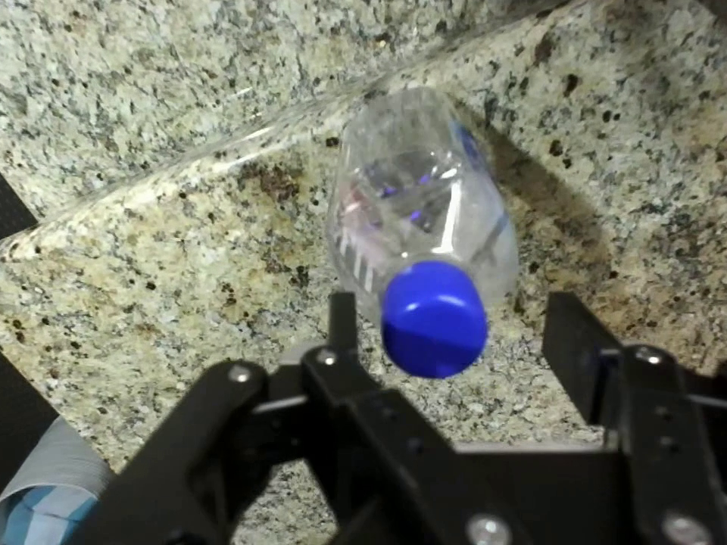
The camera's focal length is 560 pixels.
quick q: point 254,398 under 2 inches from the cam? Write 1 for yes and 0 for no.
0
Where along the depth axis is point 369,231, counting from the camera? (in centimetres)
around 19 centimetres
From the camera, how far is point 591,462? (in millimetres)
around 95 millimetres
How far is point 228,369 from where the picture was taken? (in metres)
around 0.12 metres
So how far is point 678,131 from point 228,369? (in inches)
around 12 inches
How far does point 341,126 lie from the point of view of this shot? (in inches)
around 12 inches
